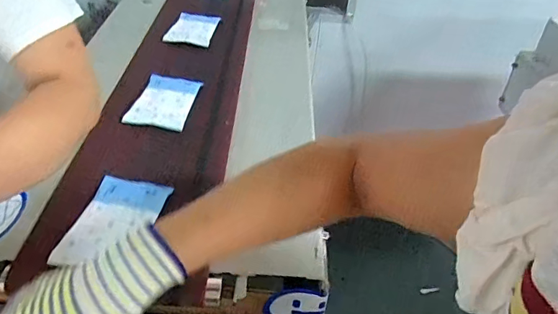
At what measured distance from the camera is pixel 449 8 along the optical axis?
141.4 cm

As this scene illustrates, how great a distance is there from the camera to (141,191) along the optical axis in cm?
54.7

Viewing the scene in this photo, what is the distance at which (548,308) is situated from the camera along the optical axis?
217 millimetres

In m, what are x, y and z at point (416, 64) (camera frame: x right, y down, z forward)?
(0.491, -0.329, 1.626)

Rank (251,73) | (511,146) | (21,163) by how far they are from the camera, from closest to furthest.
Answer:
1. (511,146)
2. (21,163)
3. (251,73)

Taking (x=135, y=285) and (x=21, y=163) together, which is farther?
(x=21, y=163)

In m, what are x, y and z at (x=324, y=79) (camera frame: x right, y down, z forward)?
(0.140, -0.239, 1.408)

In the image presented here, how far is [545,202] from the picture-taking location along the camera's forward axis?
0.217 meters

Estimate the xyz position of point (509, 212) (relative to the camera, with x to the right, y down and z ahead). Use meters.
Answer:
(0.115, 0.028, 0.233)

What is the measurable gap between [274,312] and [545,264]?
358mm

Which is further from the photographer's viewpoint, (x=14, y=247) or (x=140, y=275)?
(x=14, y=247)

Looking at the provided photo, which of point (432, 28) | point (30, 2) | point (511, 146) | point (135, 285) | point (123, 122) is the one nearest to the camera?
point (511, 146)

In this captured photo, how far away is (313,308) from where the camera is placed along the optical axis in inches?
20.44

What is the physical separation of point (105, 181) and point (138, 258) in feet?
0.854

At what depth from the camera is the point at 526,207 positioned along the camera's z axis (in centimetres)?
22.6

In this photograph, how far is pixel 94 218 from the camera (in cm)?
50.8

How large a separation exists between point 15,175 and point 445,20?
137.1 cm

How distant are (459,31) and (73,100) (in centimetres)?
138.4

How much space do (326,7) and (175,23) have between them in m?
0.644

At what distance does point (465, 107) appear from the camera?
5.055 feet

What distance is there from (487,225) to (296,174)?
0.519ft

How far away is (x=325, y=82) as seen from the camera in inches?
55.68

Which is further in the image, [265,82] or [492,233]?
[265,82]
